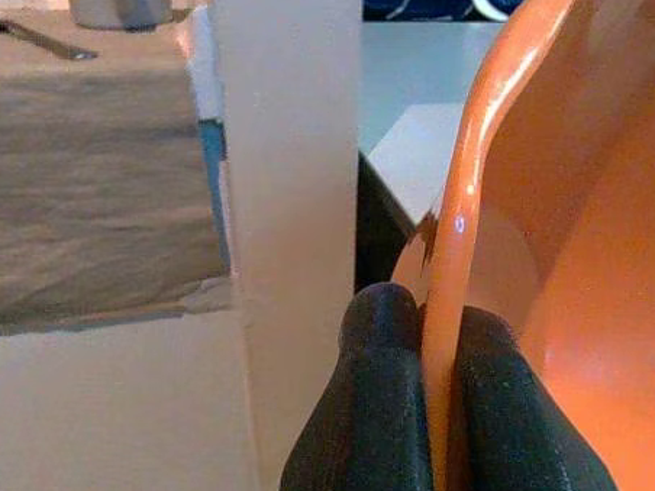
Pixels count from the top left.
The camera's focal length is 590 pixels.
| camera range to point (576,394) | 0.199 m |
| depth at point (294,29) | 0.374 m |
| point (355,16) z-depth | 0.375 m |
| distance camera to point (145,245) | 0.438 m |
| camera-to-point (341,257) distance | 0.471 m |
